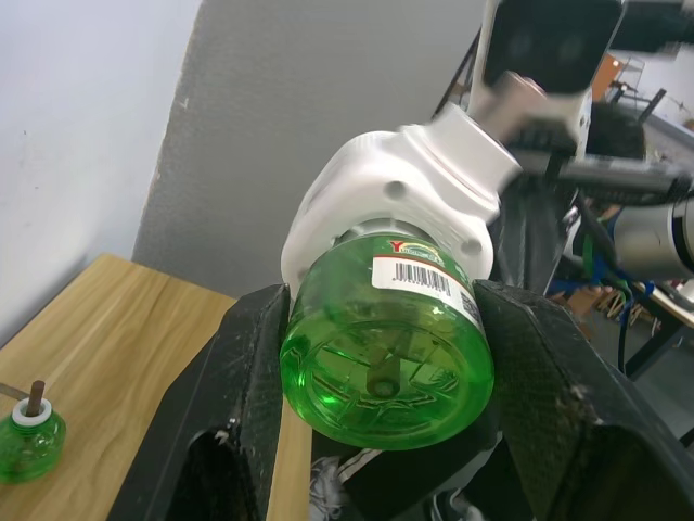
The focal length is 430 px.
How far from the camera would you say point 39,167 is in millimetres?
369

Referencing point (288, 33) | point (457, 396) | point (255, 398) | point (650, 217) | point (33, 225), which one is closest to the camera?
point (255, 398)

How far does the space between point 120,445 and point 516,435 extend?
366 millimetres

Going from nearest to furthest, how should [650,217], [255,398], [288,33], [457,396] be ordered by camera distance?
[255,398] → [457,396] → [650,217] → [288,33]

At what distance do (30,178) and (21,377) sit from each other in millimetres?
170

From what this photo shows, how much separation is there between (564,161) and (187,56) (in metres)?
0.64

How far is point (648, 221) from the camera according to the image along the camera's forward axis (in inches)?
11.29

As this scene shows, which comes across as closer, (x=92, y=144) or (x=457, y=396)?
(x=457, y=396)

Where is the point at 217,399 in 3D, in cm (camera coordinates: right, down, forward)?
(-1.9, 2.0, 6.1)

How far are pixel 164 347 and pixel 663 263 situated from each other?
0.45m

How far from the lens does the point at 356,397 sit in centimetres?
9.0

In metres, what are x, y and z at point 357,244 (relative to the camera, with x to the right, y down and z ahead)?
(0.002, -0.003, 0.095)

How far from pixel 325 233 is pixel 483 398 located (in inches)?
2.05

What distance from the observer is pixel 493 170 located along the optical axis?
0.398 feet

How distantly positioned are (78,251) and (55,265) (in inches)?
2.10

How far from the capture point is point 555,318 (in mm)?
73

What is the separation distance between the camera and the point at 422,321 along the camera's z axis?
78 millimetres

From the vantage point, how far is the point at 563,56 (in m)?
0.15

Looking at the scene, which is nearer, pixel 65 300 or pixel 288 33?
pixel 65 300

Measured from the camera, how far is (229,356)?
0.226 ft

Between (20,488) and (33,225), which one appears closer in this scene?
(20,488)

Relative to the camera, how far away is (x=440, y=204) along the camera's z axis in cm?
10.8

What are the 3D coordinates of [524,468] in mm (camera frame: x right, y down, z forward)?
(30, 36, 72)
